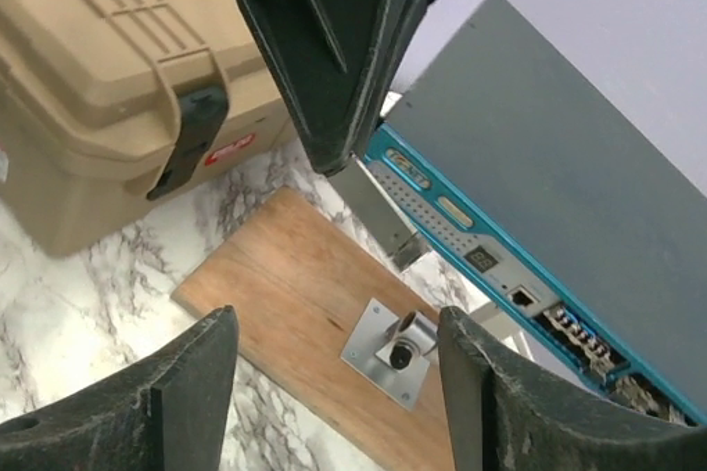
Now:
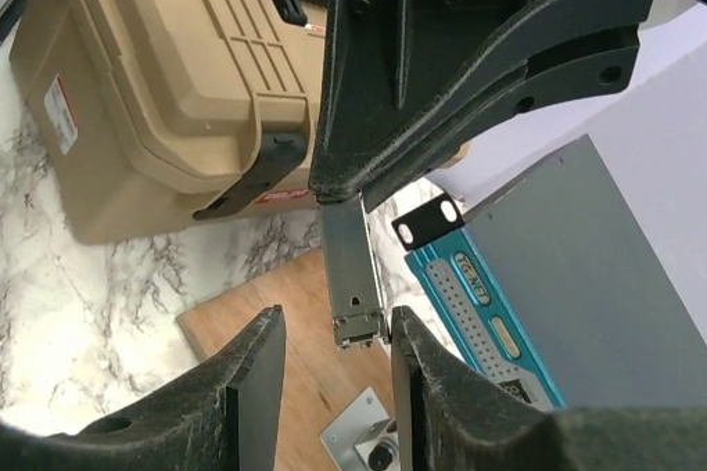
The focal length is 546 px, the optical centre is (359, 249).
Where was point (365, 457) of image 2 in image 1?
[387, 360]
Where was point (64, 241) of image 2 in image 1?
[39, 262]
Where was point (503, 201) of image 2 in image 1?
[420, 86]
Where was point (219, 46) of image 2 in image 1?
[103, 26]
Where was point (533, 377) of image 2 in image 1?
[492, 239]
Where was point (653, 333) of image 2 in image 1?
[606, 162]
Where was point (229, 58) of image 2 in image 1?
[117, 35]
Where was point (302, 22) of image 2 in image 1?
out of view
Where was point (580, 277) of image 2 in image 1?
[517, 133]
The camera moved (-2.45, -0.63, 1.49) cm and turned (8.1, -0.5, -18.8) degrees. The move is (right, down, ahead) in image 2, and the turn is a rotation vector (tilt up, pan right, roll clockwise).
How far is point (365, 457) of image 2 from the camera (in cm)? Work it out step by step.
In image 1: (387, 360)
Lens distortion: small
Without the rotation = (387, 360) rotated by (-8.1, 0.5, 18.8) degrees = (341, 446)
Shift in x = 341 − 365 = -24 px
Pixels from centre = 341 − 359 = -18 px
Depth = (focal length × move right − pixels from centre × move ahead) / shift = (546 × (-2.45) − (-18) × 1.49) / (-24) = (-1337.7 − (-26.82)) / (-24) = -1310.88 / (-24) = 54.6 cm
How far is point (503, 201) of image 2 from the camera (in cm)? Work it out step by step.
In image 1: (420, 86)
Lens distortion: small
Without the rotation = (420, 86) rotated by (-8.1, 0.5, 18.8) degrees = (459, 194)
Shift in x = 459 − 503 = -44 px
Pixels from centre = 459 − 359 = 100 px
Depth = (focal length × move right − pixels from centre × move ahead) / shift = (546 × (-2.45) − 100 × 1.49) / (-44) = (-1337.7 − 149) / (-44) = -1486.7 / (-44) = 33.8 cm
